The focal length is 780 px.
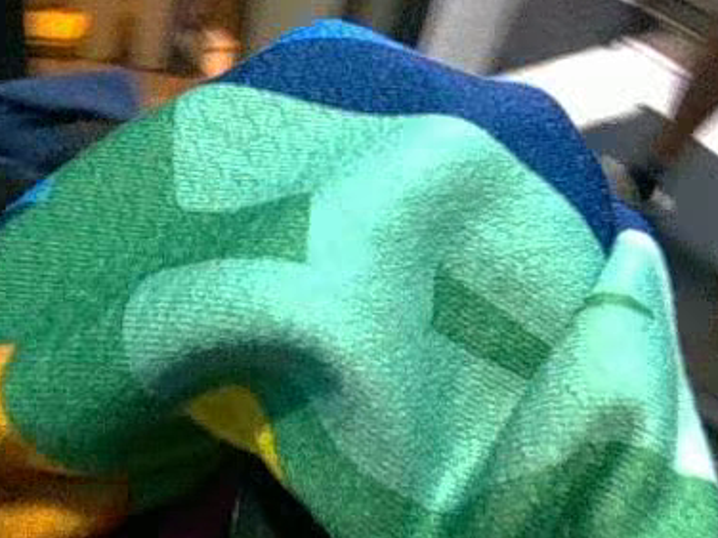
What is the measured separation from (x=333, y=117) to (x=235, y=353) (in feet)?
0.078

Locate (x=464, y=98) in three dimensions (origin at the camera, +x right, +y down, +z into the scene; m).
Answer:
(0.010, -0.016, 0.072)

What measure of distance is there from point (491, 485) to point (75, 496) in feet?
0.133

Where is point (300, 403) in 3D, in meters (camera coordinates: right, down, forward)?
(-0.005, 0.011, 0.063)

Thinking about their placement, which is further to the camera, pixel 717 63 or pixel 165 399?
pixel 717 63

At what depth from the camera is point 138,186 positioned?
0.068 metres

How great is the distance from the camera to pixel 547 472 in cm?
6.3

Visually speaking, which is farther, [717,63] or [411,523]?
[717,63]

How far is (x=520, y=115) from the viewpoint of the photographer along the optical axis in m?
0.072

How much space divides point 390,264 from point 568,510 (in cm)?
2.4

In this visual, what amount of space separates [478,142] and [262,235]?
2.1cm

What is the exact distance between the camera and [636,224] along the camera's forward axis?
0.283 feet

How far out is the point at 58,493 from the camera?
7.7 centimetres

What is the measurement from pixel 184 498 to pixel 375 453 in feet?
0.102

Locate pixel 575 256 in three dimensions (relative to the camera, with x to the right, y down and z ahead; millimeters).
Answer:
(20, -1, 71)

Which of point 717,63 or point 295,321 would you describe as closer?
point 295,321

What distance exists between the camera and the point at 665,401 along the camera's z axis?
2.60 inches

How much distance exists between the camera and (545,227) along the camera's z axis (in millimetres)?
70

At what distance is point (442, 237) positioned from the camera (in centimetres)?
6.7

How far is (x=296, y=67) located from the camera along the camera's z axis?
0.073 meters
